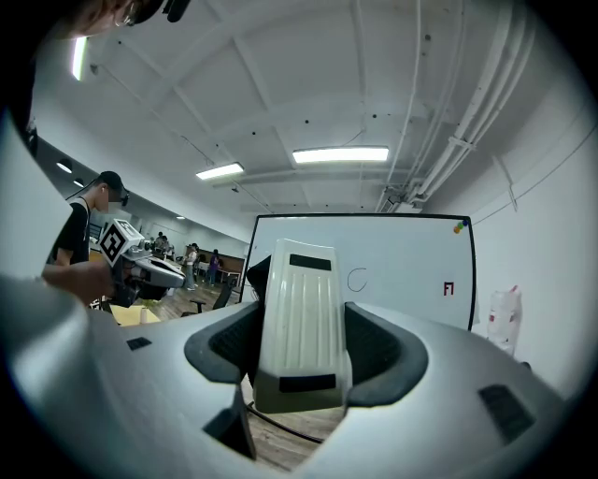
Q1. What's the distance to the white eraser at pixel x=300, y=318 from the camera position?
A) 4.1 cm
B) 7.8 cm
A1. B) 7.8 cm

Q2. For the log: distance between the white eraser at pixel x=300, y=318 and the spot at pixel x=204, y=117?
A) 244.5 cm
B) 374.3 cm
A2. B) 374.3 cm

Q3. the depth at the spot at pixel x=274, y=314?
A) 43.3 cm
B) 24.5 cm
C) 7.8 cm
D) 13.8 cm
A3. C) 7.8 cm

